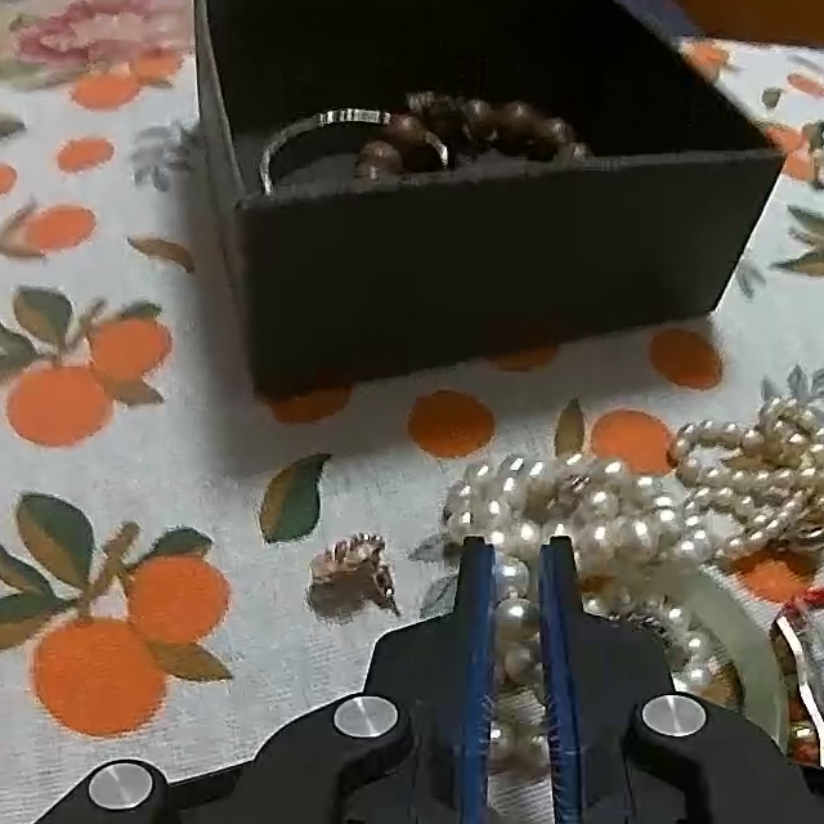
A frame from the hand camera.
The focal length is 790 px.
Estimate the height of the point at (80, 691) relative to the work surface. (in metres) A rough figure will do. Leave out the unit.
0.00
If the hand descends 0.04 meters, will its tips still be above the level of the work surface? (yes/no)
no
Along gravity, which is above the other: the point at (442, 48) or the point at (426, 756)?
point at (426, 756)
